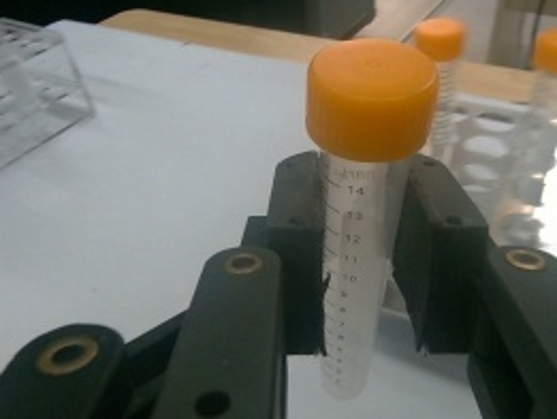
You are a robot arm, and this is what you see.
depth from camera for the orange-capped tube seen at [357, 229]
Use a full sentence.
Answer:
Looking through the camera, the orange-capped tube seen at [357, 229] is about 81mm away.
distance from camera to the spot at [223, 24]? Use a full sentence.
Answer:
The photo places the spot at [223, 24] at a depth of 590mm.
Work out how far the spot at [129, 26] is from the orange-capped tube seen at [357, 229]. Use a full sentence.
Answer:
The distance from the spot at [129, 26] to the orange-capped tube seen at [357, 229] is 620mm.
